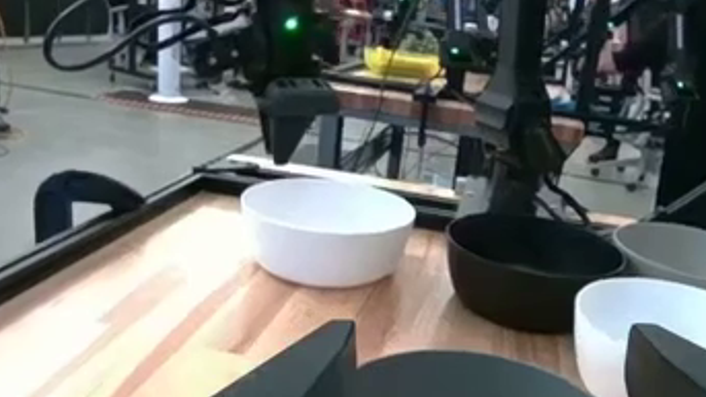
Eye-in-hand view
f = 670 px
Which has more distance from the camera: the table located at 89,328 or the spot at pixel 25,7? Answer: spot at pixel 25,7
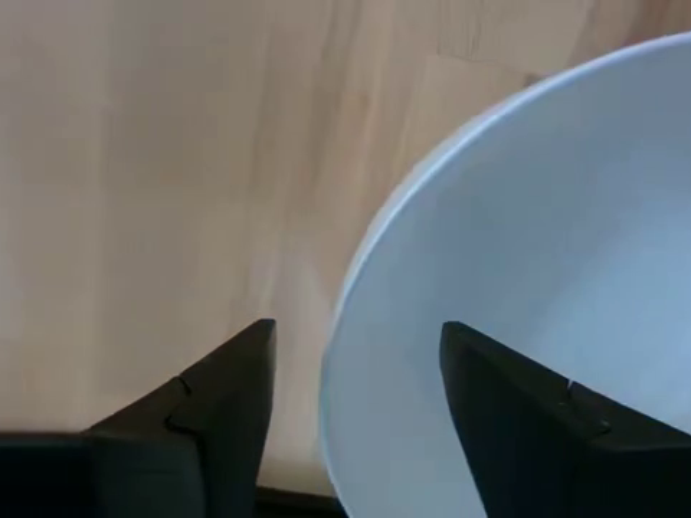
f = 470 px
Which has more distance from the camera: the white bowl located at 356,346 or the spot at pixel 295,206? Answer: spot at pixel 295,206
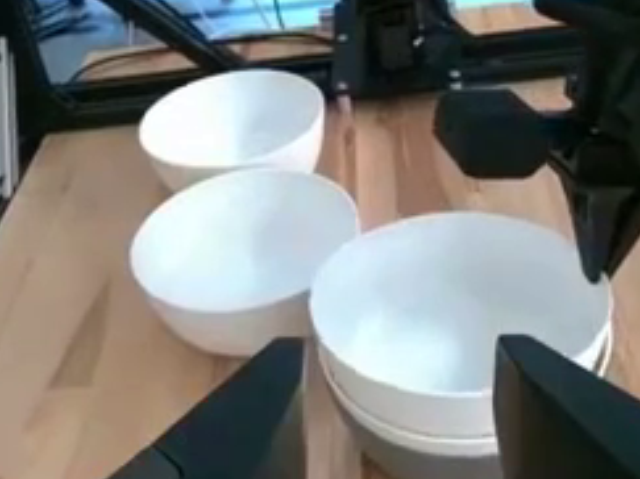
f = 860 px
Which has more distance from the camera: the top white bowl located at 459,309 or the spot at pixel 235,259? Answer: spot at pixel 235,259
